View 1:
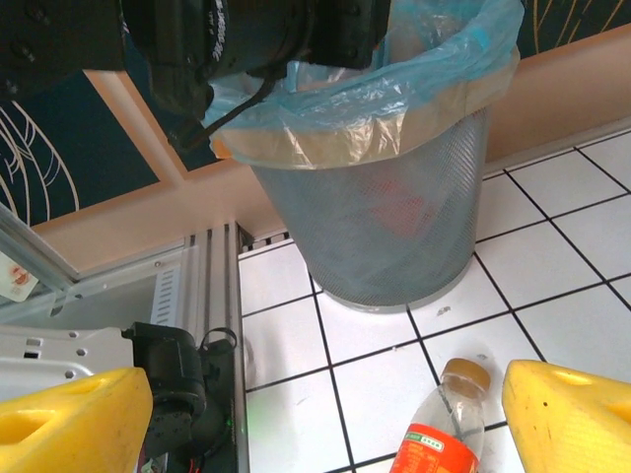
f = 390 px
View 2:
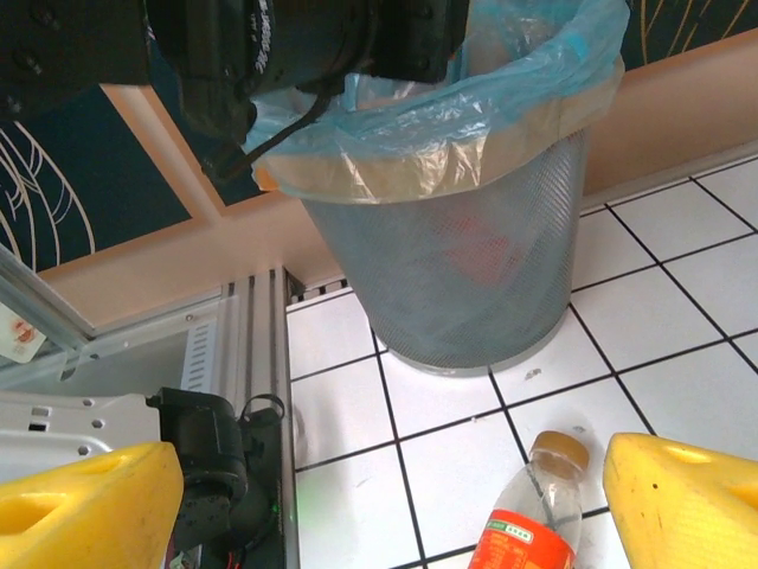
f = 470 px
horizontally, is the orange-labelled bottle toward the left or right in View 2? right
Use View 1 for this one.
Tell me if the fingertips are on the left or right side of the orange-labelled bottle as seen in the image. left
